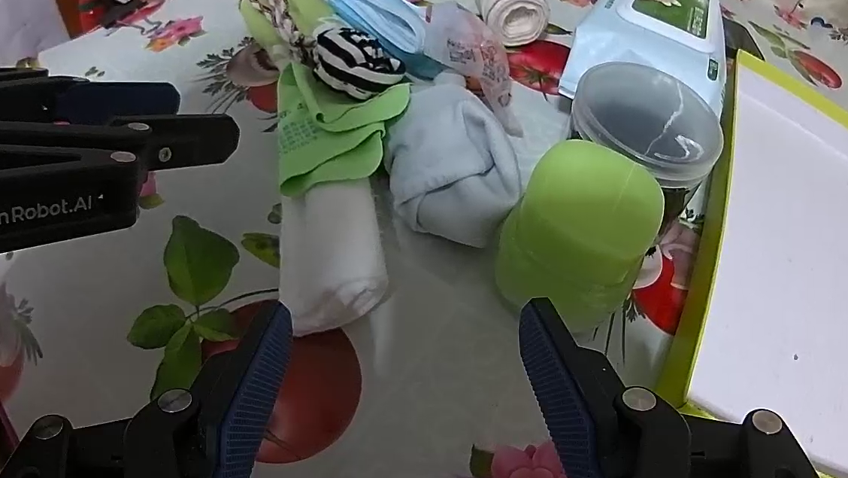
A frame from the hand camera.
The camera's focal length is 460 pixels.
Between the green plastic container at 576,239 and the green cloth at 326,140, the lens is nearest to the green plastic container.
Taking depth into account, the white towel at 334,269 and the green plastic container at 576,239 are 83 mm apart.
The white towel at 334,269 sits 161 mm from the camera.
